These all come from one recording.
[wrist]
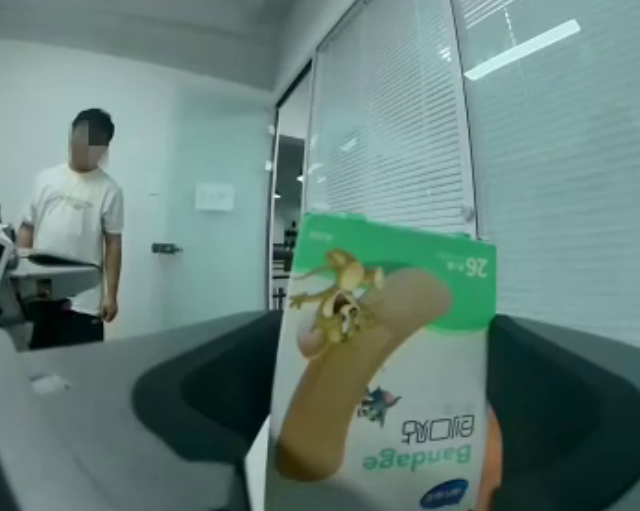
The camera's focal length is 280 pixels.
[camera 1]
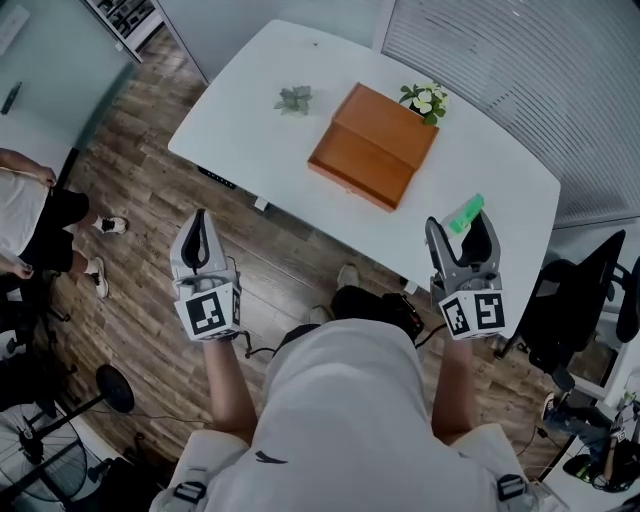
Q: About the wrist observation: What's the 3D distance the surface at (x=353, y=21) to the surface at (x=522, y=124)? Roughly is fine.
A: 1.2 m
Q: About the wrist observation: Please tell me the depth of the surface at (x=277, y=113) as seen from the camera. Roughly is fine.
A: 2.4 m
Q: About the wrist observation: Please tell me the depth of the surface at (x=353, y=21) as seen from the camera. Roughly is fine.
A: 1.1 m
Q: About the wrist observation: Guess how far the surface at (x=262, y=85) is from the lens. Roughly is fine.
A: 2.3 m
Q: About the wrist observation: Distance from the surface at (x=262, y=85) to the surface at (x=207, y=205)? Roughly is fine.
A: 1.2 m
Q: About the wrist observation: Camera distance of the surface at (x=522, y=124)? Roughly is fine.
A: 0.4 m
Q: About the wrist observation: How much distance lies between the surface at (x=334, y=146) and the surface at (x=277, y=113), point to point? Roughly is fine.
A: 1.4 m
